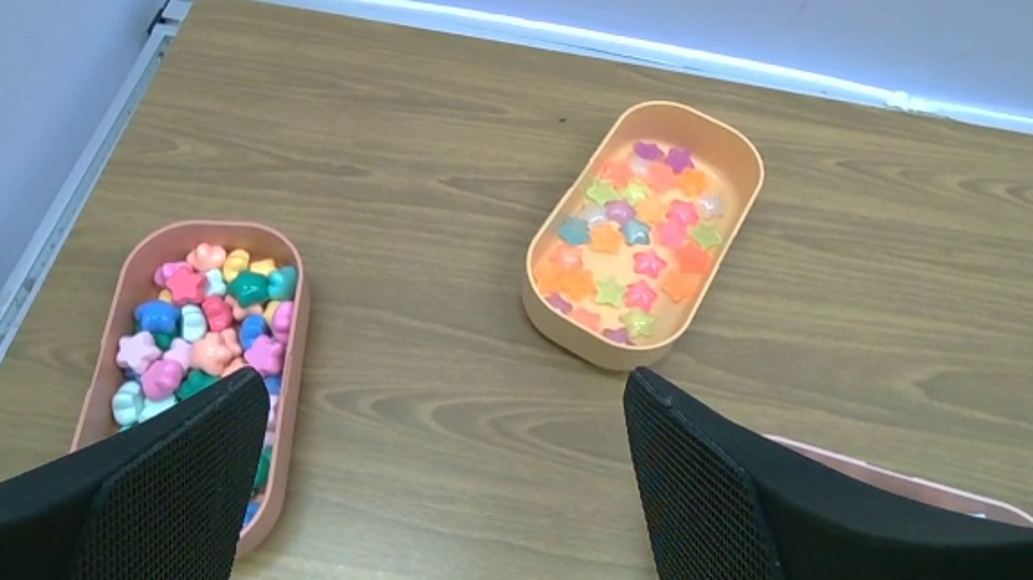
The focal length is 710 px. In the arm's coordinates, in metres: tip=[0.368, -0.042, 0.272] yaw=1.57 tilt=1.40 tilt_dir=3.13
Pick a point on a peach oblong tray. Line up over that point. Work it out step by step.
Peach oblong tray: at (624, 256)
Spot straight below the gripper: (426, 577)
Error right in the image ≈ 0.124 m
Error up in the image ≈ 0.197 m
Image right, in the arm's axes = (cos(yaw), sin(yaw)) = (cos(1.57), sin(1.57)) = (0.001, 1.000)
Image up, in the arm's axes = (-sin(yaw), cos(yaw)) = (-1.000, 0.001)
Move = error right × image right + error up × image up = 0.124 × (0.001, 1.000) + 0.197 × (-1.000, 0.001) = (-0.197, 0.124) m
Goal = tip + move = (0.368, -0.042) + (-0.197, 0.124) = (0.171, 0.082) m
Distance to move = √((-0.197)² + 0.124²) = 0.233 m
Already lined up (within 0.02 m)? 0.233 ≥ 0.02, so no
